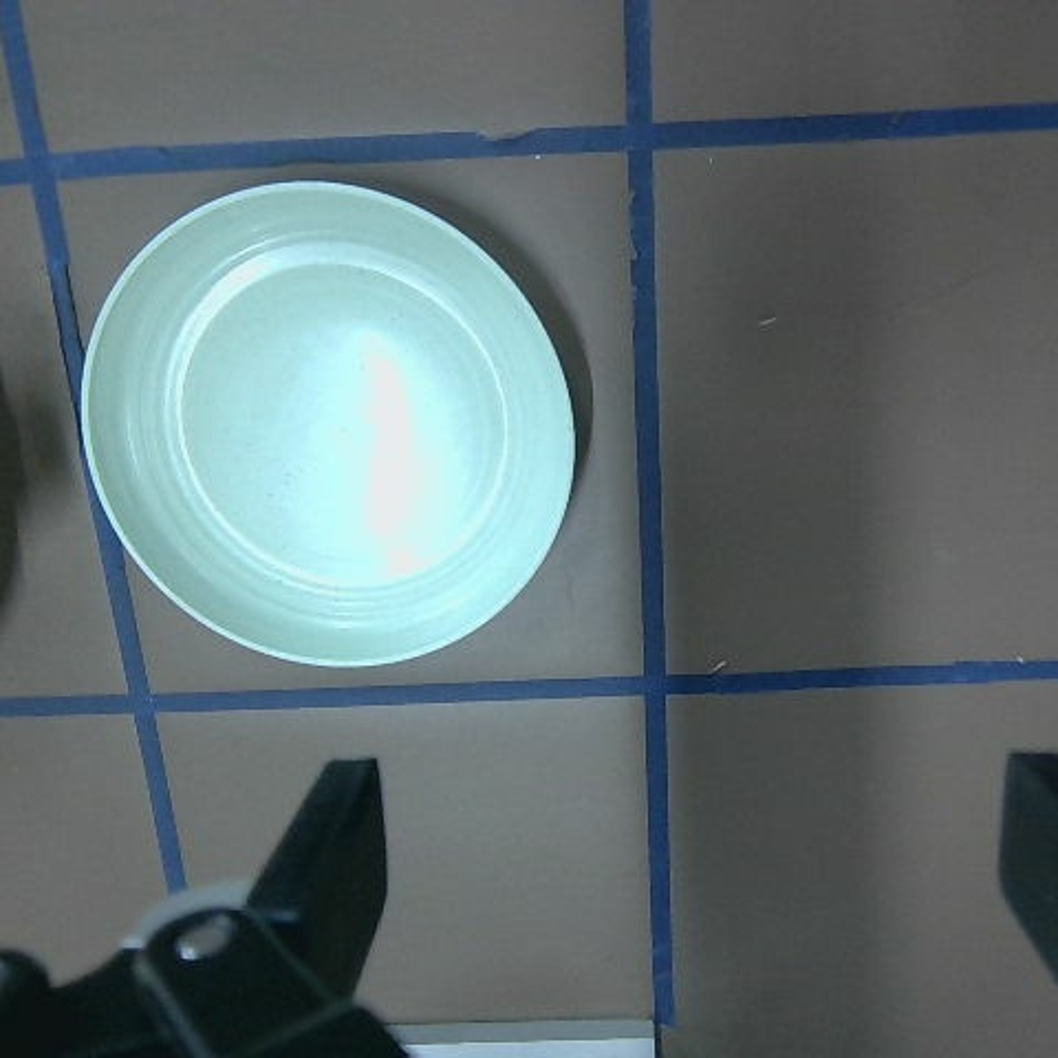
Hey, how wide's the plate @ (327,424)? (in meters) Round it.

about 0.20 m

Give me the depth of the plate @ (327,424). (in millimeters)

about 433 mm

